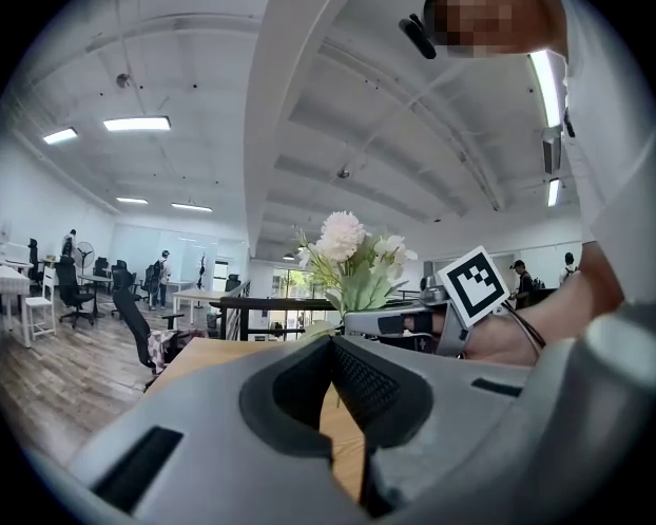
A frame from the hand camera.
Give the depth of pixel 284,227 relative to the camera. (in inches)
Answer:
237.4 in
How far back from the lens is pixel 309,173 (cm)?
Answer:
336.5 cm
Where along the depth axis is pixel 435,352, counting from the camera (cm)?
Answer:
14.8 cm
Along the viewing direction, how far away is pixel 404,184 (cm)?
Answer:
354.9 cm
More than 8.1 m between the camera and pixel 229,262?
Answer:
no
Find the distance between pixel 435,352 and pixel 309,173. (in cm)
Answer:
390.7 cm
